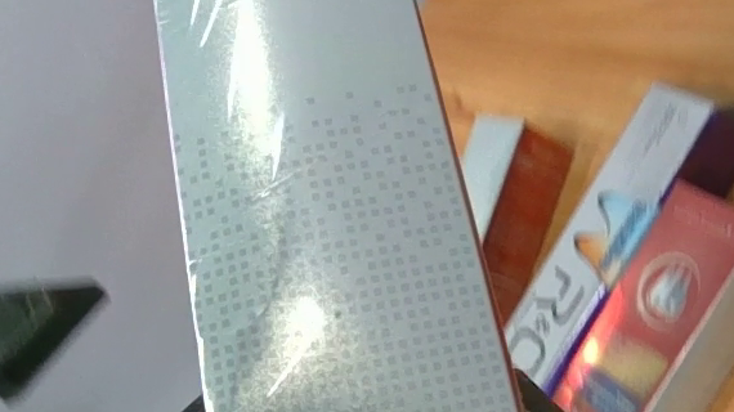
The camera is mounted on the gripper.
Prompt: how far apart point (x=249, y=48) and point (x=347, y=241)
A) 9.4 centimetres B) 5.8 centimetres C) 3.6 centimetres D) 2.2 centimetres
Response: C)

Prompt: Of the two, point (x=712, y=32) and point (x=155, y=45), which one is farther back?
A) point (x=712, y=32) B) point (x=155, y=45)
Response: B)

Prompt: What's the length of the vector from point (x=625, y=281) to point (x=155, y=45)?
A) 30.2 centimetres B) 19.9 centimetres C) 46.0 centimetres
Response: C)

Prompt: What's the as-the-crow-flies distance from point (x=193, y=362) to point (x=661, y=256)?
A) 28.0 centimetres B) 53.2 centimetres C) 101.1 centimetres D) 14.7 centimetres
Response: B)

